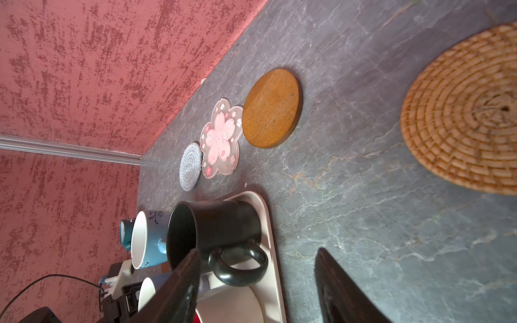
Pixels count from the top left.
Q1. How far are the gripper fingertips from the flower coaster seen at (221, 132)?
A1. 11.4 in

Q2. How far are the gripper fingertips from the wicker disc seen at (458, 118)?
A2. 6.8 in

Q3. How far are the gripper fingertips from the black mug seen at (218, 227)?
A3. 4.7 in

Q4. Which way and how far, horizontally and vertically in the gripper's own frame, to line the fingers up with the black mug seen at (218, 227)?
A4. left by 1.7 in / down by 2.7 in

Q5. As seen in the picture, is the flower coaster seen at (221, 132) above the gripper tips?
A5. yes

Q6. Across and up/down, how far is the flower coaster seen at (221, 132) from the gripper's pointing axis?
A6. left by 2.7 in / down by 1.2 in

